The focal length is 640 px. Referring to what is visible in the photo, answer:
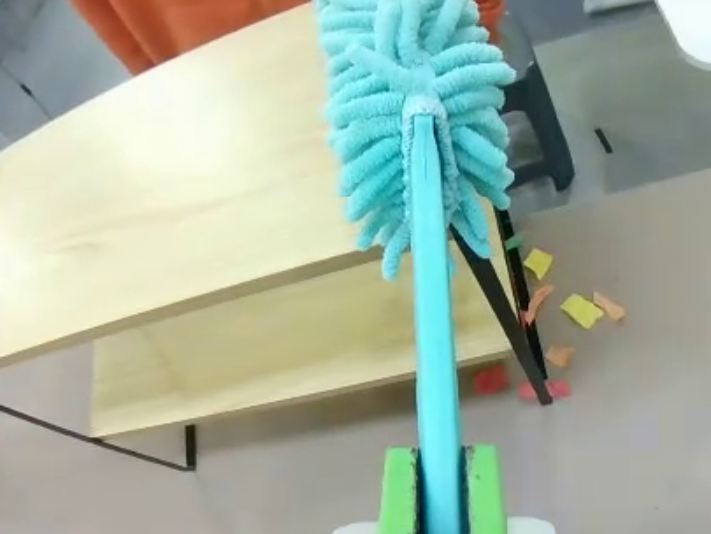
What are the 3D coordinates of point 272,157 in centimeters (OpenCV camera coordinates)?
(-4.6, -6.1, 34.8)

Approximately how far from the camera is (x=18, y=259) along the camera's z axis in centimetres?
40.6

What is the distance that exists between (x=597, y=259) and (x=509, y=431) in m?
0.194

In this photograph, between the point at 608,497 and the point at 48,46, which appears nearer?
the point at 608,497

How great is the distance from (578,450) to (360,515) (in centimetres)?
21.8

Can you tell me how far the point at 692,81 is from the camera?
162.7 centimetres

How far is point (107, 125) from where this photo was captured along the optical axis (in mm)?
433

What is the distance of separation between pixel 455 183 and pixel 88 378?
72.9 centimetres

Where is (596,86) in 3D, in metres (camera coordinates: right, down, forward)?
(0.706, -0.544, 1.746)

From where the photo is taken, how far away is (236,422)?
682 mm

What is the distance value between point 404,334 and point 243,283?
184 mm

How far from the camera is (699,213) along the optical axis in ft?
1.910

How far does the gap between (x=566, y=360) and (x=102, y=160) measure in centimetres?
44.0

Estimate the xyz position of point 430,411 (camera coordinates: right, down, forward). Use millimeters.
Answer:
(18, 34, 147)

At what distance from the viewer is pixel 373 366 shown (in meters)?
0.469

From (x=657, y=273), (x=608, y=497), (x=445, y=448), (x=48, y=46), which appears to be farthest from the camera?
(x=48, y=46)

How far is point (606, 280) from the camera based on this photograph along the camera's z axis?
0.592 m

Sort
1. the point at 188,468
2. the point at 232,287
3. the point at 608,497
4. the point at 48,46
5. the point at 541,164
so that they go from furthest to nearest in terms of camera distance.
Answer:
the point at 48,46, the point at 541,164, the point at 188,468, the point at 608,497, the point at 232,287

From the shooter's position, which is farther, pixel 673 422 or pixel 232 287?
pixel 673 422

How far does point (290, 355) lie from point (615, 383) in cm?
29.8

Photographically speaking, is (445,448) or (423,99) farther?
(423,99)

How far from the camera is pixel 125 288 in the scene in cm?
34.8

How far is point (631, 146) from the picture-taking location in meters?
1.618
